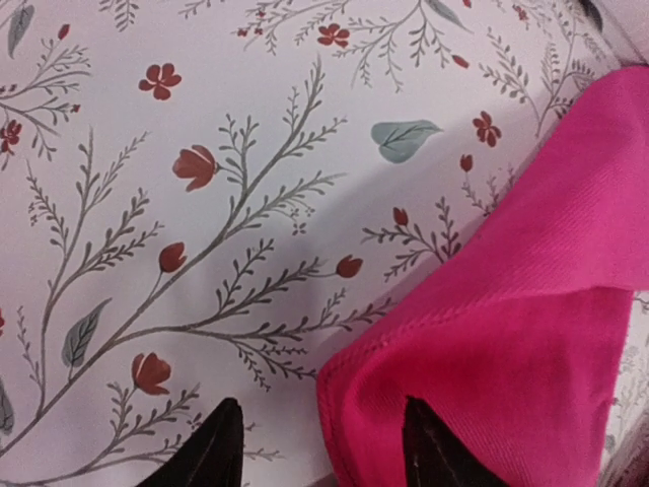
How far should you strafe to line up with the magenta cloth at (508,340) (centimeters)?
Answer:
7.8 cm right
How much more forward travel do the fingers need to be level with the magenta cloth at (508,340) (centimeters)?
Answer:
3.4 cm
